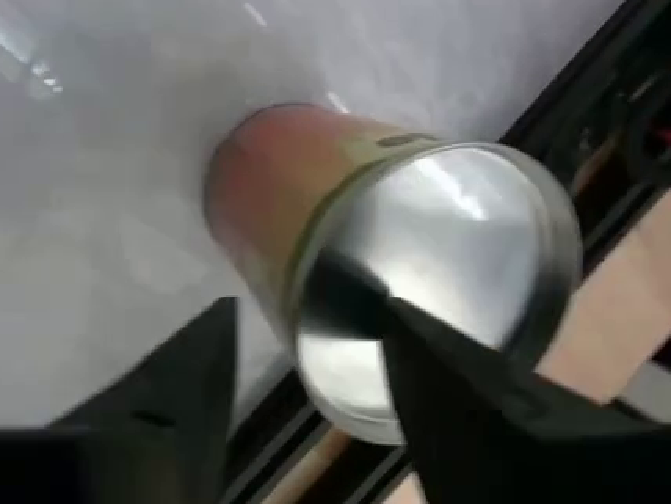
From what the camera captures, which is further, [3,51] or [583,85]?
[583,85]

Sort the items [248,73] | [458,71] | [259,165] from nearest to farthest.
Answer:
1. [259,165]
2. [248,73]
3. [458,71]

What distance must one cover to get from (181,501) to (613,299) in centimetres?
26.0

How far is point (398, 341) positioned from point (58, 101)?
13.0 centimetres

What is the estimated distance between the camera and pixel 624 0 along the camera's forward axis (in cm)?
22.0

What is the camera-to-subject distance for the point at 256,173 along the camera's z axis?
13.7 centimetres

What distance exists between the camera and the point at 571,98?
0.21 metres

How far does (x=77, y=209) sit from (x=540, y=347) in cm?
14.6

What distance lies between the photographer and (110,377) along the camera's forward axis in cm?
19.1

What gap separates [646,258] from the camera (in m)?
0.27

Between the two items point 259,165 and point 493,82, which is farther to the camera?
point 493,82

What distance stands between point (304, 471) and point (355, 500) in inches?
1.10

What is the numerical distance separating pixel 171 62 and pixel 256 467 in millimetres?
164

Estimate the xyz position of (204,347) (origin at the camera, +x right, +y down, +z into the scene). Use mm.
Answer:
(-21, 15, 78)

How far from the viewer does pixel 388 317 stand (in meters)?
0.10

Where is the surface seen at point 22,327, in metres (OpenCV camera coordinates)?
(-0.113, 0.027, 0.171)

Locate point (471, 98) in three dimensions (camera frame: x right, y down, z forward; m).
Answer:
(0.053, -0.061, 0.209)

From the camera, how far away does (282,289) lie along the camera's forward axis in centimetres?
10.3

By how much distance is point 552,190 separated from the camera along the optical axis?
112 mm

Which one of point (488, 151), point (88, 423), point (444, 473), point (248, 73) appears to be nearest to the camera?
point (88, 423)

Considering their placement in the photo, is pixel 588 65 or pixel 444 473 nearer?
pixel 444 473

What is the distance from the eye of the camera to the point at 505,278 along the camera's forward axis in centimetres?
11.8

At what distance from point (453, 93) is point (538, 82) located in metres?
0.04
